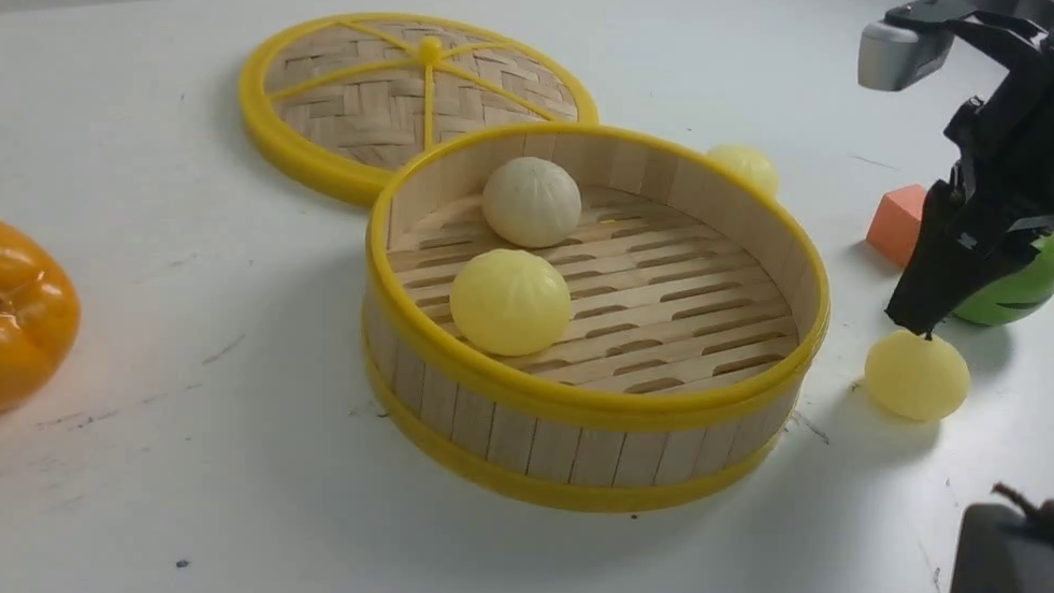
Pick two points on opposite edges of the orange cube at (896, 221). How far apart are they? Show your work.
Physical size ~ 4.8 cm
Opposite edges: (885, 257), (908, 186)
Size in the image = sqrt((908 - 885)**2 + (257 - 186)**2) = 75 px
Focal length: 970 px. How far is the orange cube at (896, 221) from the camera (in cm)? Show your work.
Distance from the camera = focal length * physical size / size in the image = 970 * 4.8 / 75 = 62.1 cm
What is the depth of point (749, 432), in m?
0.434
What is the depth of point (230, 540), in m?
0.382
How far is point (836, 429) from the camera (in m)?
0.512
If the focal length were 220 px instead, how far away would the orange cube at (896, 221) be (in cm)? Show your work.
Distance from the camera = focal length * physical size / size in the image = 220 * 4.8 / 75 = 14.1 cm
